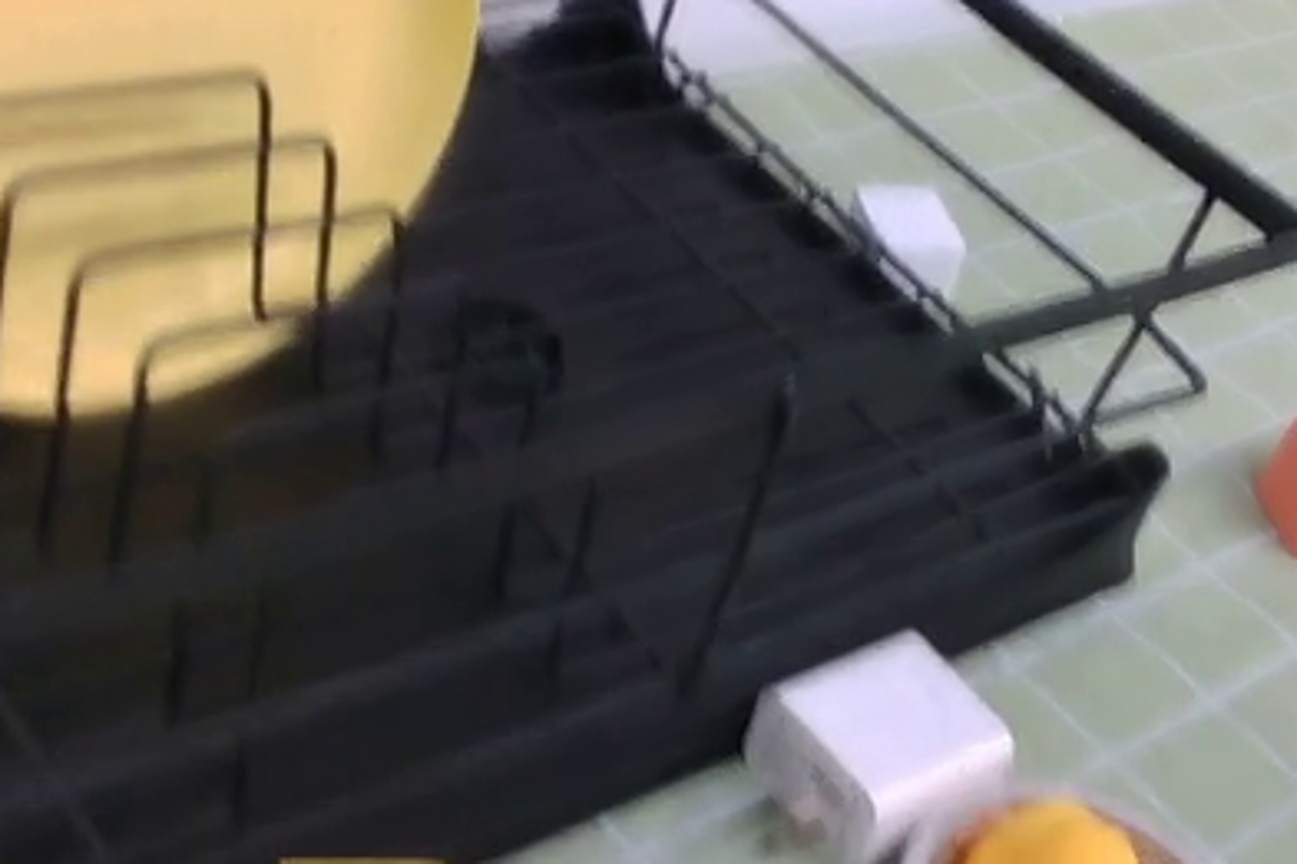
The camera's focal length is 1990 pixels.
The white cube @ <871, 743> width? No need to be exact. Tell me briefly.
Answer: Around 0.06 metres, I'd say.
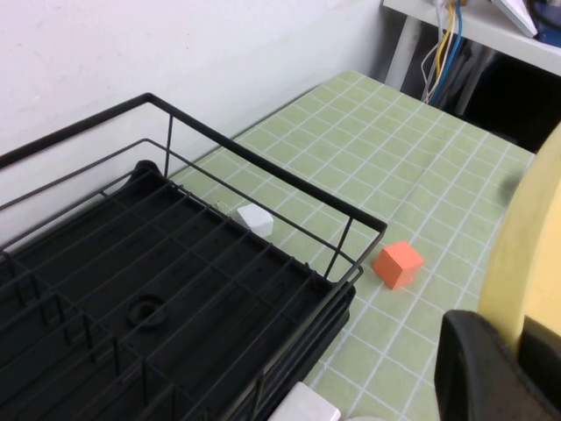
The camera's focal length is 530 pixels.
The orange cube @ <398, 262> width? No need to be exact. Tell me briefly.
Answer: Around 0.05 metres, I'd say.
